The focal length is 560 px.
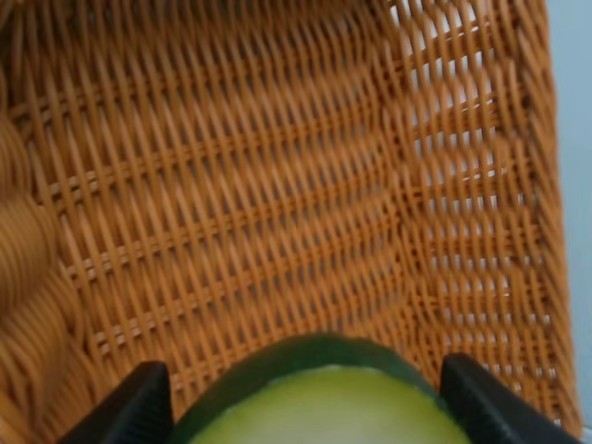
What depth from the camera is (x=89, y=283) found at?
6.47 inches

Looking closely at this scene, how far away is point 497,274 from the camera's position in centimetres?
21.0

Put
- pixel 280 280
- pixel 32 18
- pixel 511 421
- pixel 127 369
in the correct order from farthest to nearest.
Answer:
pixel 280 280
pixel 127 369
pixel 32 18
pixel 511 421

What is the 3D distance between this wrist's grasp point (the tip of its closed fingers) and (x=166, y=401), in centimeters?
3.2

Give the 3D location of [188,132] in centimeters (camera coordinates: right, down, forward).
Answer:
(-3.3, -2.9, 17.5)

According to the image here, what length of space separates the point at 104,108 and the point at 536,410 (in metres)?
0.135

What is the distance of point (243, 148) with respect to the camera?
0.187 metres

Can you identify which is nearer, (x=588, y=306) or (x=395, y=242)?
(x=395, y=242)

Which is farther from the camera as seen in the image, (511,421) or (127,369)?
(127,369)

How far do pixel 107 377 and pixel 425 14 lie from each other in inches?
6.24

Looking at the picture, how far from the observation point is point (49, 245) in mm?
149

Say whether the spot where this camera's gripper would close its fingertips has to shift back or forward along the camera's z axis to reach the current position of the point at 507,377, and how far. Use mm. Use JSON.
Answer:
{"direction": "back", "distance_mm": 18}

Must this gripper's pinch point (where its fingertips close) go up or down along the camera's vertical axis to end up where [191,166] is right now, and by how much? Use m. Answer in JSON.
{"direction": "up", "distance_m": 0.050}

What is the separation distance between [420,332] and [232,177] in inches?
4.38

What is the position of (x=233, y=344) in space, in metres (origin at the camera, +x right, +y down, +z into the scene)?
(-0.021, 0.041, 0.192)

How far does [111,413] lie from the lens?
0.296 ft

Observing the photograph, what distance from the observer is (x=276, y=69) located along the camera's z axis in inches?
7.48

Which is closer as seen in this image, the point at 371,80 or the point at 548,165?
the point at 548,165

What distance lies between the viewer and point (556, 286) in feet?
0.652

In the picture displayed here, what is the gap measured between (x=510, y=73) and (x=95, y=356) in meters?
0.156

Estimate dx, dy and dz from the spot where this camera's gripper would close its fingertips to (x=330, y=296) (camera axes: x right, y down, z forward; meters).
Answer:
(0.009, -0.004, 0.096)

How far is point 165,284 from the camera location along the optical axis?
0.176 meters

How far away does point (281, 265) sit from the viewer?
19.8cm

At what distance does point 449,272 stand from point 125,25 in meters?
0.147

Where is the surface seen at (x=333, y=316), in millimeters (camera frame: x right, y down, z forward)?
(15, 35, 215)

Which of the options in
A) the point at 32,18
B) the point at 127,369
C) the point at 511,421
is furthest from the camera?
the point at 127,369

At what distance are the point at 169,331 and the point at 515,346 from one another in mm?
131
